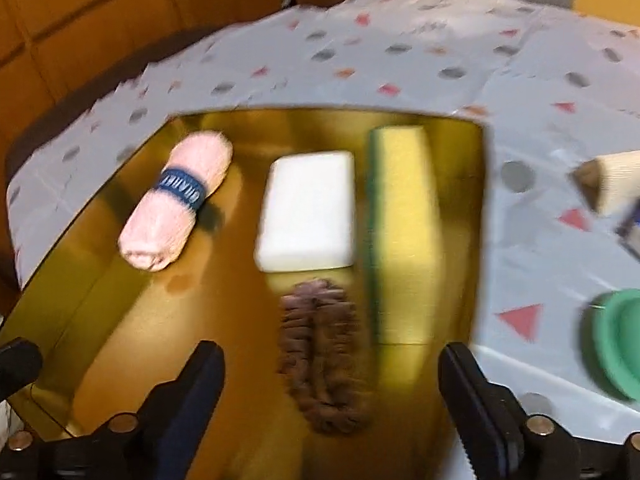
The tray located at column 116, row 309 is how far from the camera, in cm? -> 24.6
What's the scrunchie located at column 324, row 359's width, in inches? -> 1.5
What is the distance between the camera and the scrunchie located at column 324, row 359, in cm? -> 17.9
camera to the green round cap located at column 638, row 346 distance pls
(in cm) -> 14.4
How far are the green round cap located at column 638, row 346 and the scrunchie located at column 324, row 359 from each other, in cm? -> 16.5
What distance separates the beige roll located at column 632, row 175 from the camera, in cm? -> 20.9
